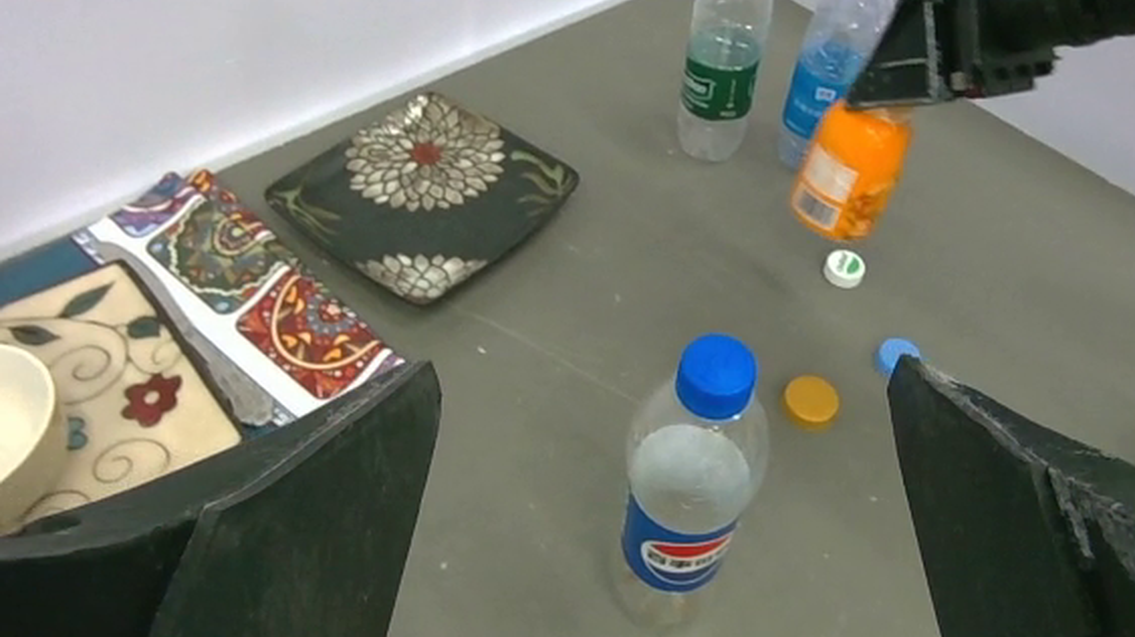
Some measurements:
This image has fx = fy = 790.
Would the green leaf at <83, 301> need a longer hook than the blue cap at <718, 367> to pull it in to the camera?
yes

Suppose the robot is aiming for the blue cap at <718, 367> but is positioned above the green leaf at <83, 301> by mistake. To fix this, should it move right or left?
right

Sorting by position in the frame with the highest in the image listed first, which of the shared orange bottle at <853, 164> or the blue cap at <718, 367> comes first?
the shared orange bottle

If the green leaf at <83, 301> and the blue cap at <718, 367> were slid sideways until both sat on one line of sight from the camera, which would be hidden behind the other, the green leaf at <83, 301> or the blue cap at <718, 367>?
the green leaf

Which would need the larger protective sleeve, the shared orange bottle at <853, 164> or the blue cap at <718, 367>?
the shared orange bottle

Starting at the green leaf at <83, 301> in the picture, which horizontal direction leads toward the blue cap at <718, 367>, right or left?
right

